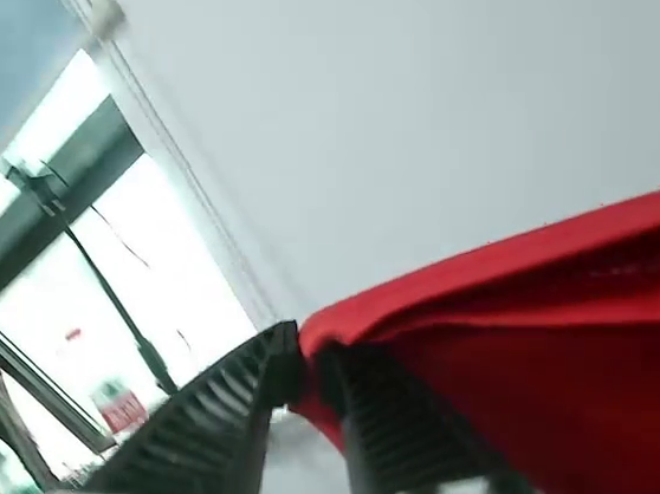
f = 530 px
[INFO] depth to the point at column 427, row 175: 612 mm
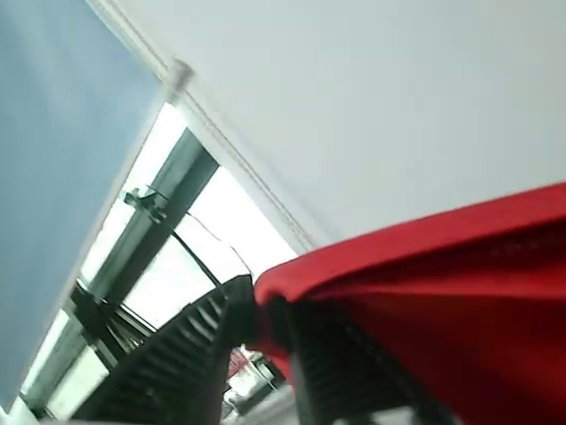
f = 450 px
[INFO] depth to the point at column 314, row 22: 577 mm
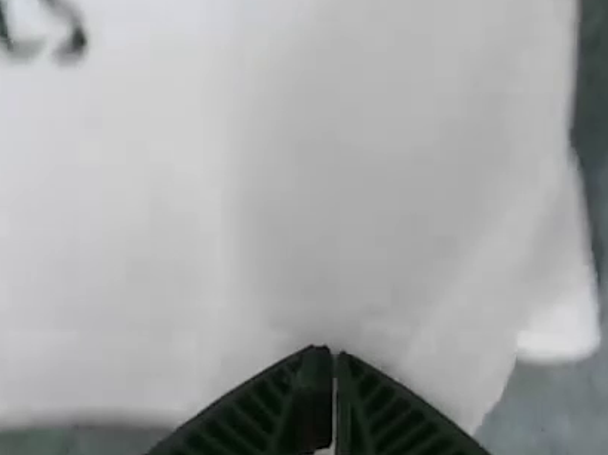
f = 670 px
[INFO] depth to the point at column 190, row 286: 129 mm
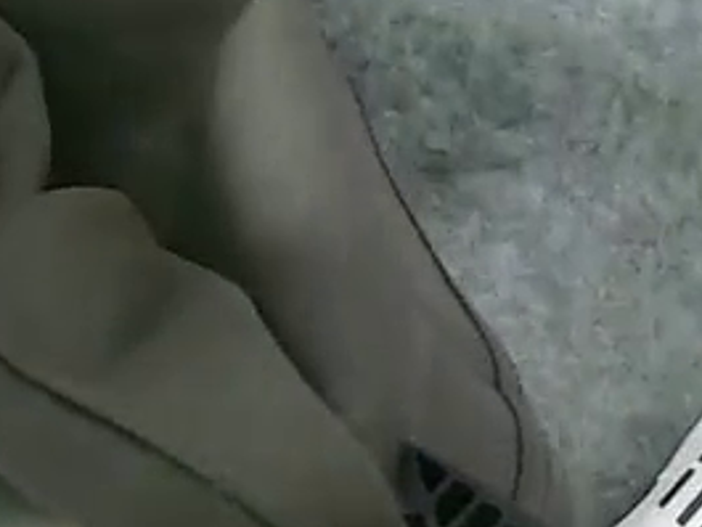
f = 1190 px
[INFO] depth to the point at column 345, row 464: 122 mm
